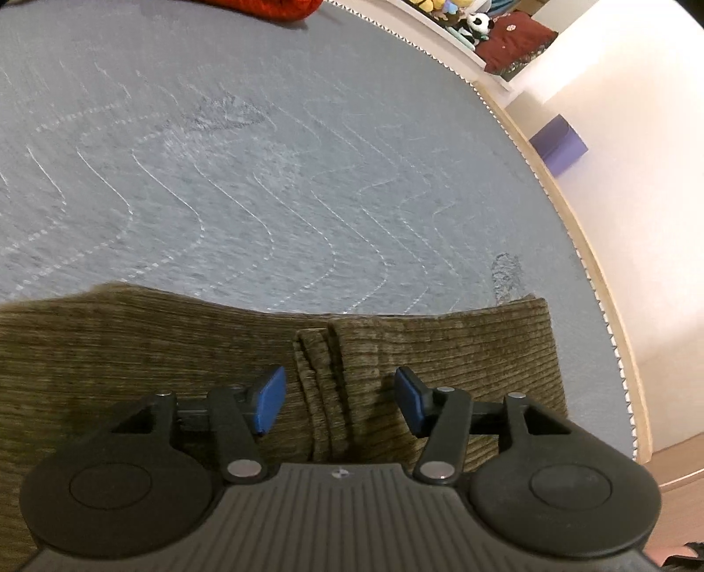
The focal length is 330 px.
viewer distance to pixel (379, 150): 14.8 inches.
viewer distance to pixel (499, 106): 43.3 inches.
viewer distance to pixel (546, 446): 2.5 inches.
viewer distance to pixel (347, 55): 21.1 inches.
